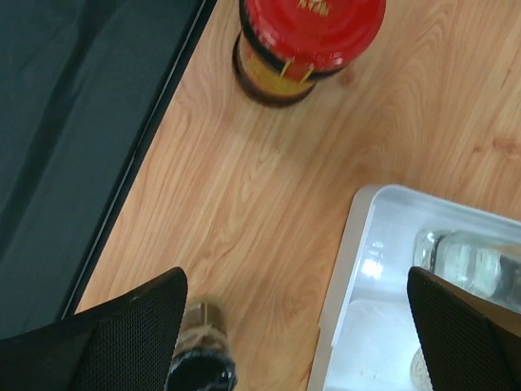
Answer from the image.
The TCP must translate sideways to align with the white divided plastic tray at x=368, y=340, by 0.064 m right.
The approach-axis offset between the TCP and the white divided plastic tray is 0.060 m.
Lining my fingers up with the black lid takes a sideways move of 0.054 m left.
